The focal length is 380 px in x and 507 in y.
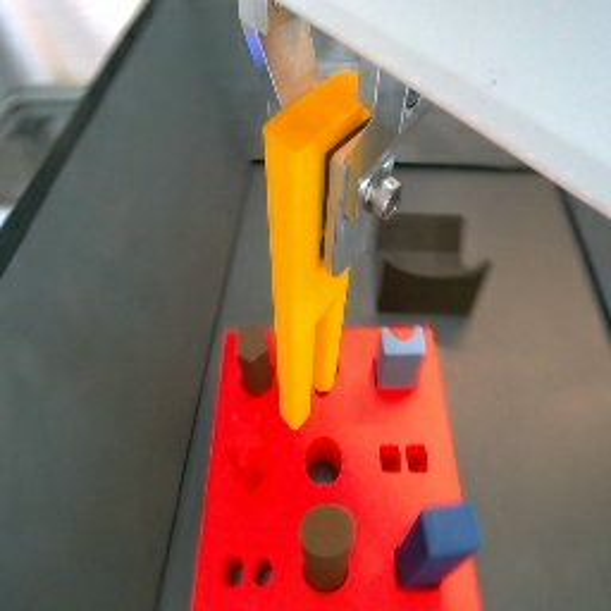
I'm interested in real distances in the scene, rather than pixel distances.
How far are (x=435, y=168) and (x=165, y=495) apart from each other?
533 mm

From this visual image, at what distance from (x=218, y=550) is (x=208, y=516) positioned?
2.3 cm

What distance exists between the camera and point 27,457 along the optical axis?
0.299 metres

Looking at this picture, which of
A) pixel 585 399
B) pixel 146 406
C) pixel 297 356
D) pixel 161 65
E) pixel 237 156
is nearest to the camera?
pixel 297 356

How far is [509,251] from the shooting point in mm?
523

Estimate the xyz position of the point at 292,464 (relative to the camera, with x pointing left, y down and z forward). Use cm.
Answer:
(0.6, 11.0, 35.0)

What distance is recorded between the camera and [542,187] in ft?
1.905

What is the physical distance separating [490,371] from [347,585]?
259 mm

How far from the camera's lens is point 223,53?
62.1cm

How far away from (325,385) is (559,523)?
298 mm

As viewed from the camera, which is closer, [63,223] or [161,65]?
[63,223]

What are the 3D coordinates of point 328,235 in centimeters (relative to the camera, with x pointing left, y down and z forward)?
(-1.1, -2.0, 13.9)

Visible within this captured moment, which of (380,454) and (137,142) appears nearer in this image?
(380,454)

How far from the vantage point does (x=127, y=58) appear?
1.605 ft

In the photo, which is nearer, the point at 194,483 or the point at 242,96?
the point at 194,483

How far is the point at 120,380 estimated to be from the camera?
1.217 feet

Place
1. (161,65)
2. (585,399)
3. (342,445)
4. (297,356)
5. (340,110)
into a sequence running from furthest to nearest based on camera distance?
(161,65)
(585,399)
(342,445)
(297,356)
(340,110)

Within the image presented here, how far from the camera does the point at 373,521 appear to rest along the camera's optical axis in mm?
323

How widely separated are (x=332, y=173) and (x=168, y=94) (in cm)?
48.9

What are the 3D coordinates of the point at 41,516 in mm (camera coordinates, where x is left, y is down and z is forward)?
(205, 125, 296)

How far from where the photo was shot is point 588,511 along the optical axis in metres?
0.364

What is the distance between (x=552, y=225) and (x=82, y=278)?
0.616 metres

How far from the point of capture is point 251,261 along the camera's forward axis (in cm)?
53.8
